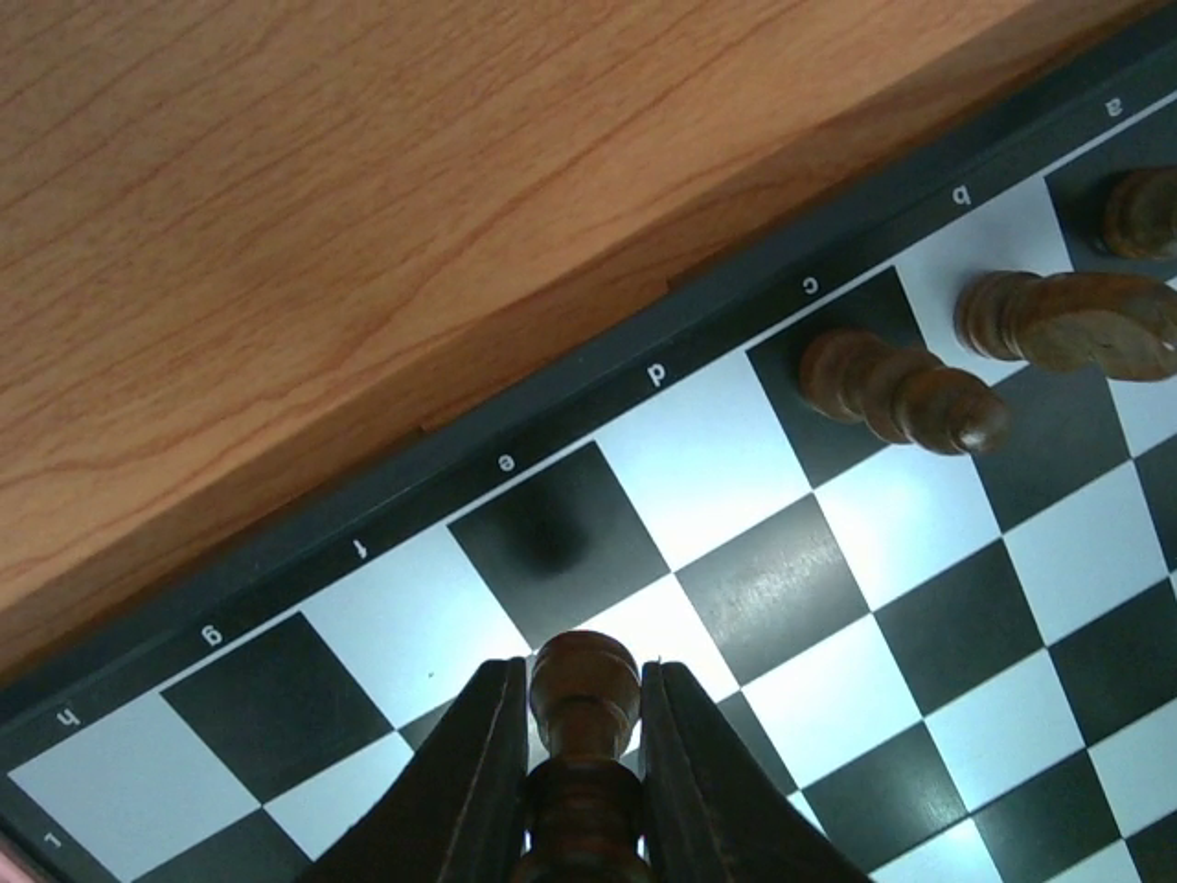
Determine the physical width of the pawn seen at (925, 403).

0.014 meters

